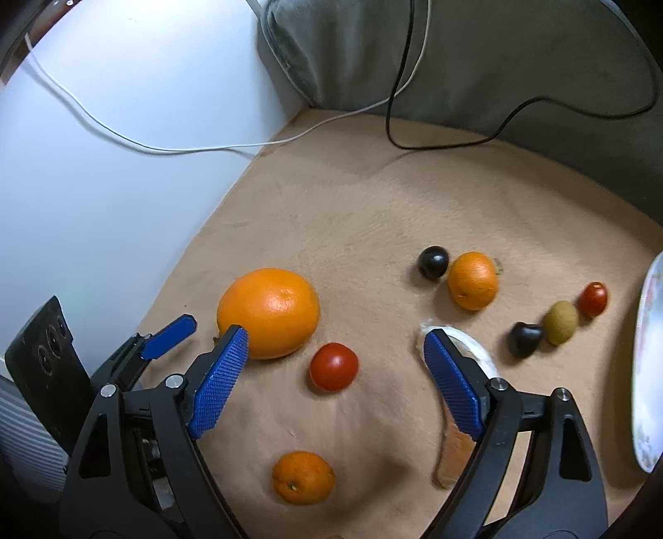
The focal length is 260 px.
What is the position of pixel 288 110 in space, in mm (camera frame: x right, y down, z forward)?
(-69, -230, 333)

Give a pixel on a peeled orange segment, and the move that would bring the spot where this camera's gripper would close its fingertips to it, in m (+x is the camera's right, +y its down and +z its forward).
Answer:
(456, 456), offset (0.067, 0.072, -0.030)

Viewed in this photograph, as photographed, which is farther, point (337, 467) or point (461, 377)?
point (337, 467)

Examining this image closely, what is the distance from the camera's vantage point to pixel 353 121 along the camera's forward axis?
0.296 metres

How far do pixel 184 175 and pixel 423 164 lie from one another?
0.277m

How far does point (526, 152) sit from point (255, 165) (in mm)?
332

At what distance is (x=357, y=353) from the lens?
0.162 meters

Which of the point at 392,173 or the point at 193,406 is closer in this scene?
the point at 193,406

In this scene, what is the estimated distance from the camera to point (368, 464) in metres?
0.120

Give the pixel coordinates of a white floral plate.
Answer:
[647, 373]

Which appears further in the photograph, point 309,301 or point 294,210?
point 294,210

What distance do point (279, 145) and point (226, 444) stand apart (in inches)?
14.12

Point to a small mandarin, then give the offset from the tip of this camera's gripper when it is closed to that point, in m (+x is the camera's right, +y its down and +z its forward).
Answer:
(303,478), offset (-0.018, 0.087, -0.023)

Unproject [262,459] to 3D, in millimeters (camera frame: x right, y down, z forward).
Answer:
(-52, 145, 141)

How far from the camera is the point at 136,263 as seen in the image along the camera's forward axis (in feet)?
0.840

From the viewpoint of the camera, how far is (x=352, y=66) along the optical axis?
0.770 feet

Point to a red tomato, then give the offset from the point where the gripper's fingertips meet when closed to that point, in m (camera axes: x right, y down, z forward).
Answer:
(334,366), offset (-0.001, 0.025, 0.012)

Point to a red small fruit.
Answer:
(593, 300)

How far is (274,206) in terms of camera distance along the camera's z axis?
266 mm

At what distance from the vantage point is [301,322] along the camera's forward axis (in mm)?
154

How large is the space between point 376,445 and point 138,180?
0.343m

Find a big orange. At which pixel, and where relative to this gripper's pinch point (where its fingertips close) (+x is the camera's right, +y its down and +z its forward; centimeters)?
(268,312), offset (-4.0, -0.7, 1.8)

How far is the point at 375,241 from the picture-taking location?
19.8 centimetres
